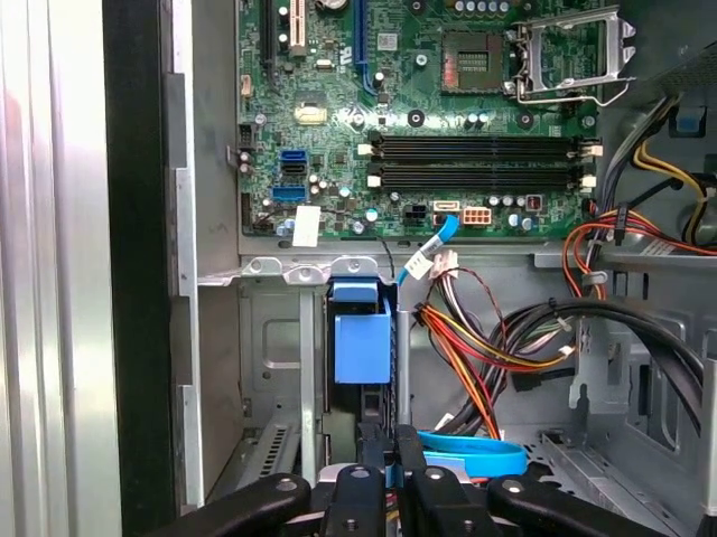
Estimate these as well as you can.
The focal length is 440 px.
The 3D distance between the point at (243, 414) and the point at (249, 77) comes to 234 millimeters.
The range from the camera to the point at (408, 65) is 300 millimeters.
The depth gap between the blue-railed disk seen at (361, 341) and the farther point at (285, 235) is 131 millimeters.
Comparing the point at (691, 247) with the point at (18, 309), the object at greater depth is the point at (18, 309).
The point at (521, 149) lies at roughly 299 millimeters from the camera.
